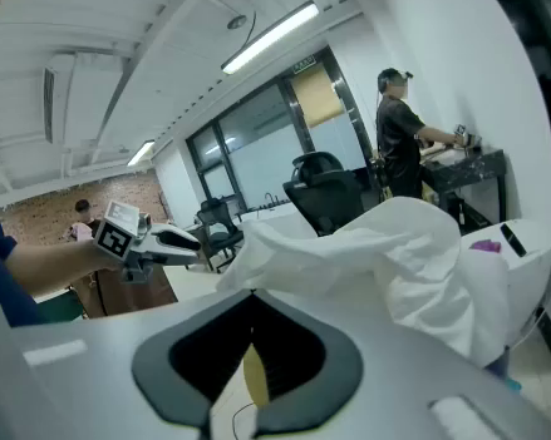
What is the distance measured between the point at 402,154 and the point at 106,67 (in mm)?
2745

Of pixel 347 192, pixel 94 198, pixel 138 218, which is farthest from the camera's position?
pixel 94 198

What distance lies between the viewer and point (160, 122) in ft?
9.823

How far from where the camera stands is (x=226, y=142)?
3.571 meters

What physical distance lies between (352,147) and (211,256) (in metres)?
2.703

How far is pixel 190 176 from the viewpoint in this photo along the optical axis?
395.4 cm

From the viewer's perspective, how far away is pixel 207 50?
1.719 meters

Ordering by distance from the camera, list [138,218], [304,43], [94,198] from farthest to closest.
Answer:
[94,198] → [304,43] → [138,218]

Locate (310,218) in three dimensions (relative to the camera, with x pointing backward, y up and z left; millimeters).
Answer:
(-1223, 7, -227)

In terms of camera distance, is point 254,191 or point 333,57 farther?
point 254,191

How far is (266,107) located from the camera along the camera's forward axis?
2903 mm

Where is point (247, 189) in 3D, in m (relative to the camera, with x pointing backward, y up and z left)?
(-3.748, 0.606, 0.553)

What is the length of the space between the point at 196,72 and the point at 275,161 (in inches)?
75.60

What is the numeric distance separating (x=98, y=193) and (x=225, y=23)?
4.274 meters

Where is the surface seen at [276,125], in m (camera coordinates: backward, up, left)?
(-2.973, 1.588, -0.044)

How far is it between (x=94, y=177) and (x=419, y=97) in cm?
577.6

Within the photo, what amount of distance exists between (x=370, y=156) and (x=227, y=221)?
2377 mm

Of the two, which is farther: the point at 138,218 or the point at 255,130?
the point at 255,130

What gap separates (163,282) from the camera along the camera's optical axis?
0.828 m

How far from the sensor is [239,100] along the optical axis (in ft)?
9.942

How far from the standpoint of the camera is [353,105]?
2343mm

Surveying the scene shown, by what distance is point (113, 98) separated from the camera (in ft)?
5.312

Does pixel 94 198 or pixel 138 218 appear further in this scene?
pixel 94 198
